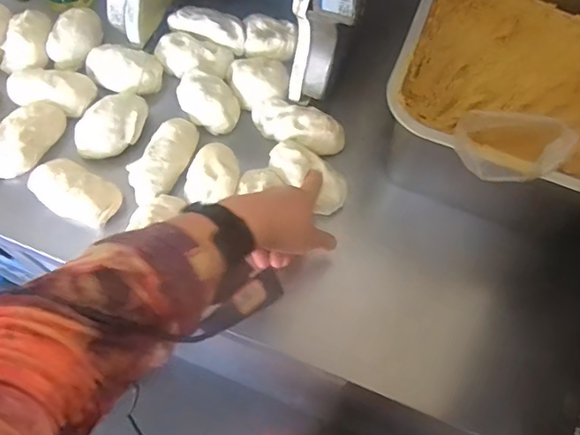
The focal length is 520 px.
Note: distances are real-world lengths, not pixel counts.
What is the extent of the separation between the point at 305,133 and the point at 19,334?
391 mm

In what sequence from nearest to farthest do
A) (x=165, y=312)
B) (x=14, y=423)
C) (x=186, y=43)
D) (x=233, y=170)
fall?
(x=14, y=423) → (x=165, y=312) → (x=233, y=170) → (x=186, y=43)

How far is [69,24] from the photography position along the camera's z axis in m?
0.653

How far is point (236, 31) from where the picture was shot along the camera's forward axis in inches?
25.97

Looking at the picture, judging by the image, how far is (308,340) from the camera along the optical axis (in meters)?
0.611

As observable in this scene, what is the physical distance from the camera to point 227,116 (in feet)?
2.032

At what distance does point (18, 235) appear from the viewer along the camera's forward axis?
2.155 feet

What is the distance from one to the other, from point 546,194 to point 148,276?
400mm

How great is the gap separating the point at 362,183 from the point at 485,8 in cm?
26.5

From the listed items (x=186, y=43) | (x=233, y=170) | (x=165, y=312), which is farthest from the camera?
(x=186, y=43)

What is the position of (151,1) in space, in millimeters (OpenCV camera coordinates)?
(-173, -271, 645)

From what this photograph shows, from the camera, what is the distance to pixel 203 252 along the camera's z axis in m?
0.391

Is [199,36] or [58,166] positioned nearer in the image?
[58,166]

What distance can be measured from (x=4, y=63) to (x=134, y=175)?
0.243 metres

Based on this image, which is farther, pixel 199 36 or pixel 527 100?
pixel 199 36

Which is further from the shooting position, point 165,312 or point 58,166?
point 58,166

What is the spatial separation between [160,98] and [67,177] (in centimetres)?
16.2

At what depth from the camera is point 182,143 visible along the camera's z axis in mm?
599

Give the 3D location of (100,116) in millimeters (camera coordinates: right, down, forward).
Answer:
(-217, -118, 603)

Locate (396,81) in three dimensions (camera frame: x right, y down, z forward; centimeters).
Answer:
(10.3, -13.1, 49.1)

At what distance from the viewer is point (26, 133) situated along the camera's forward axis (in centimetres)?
58.7

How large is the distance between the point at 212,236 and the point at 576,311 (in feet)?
1.215

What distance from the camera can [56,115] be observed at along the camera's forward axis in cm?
61.4
